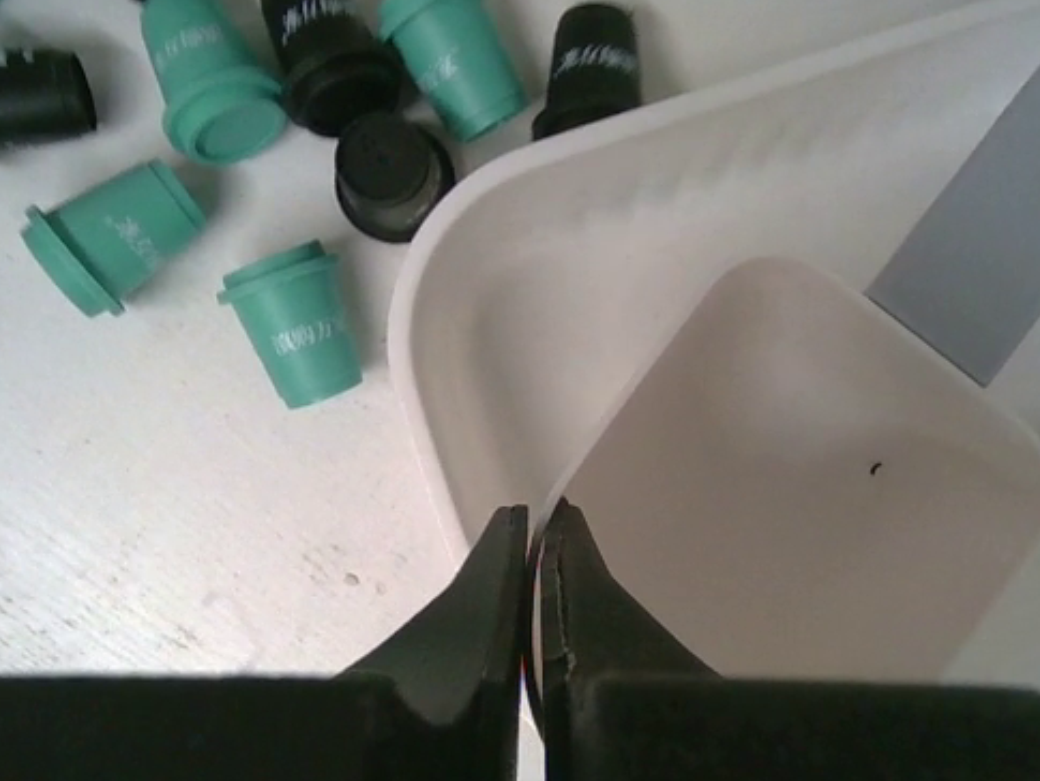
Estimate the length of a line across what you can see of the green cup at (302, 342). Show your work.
Actual size: about 4.1 cm
Endpoints: (269, 257), (325, 399)
Size in pixels = sqrt((325 - 269)^2 + (399 - 257)^2) = 153 px
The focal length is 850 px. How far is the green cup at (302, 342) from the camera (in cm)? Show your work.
Depth = focal length * actual size / size in pixels = 850 * 4.1 / 153 = 22.8 cm
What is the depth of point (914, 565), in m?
0.18
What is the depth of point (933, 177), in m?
0.27
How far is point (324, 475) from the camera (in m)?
0.26
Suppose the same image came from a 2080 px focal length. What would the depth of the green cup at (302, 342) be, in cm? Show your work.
Depth = focal length * actual size / size in pixels = 2080 * 4.1 / 153 = 55.7 cm
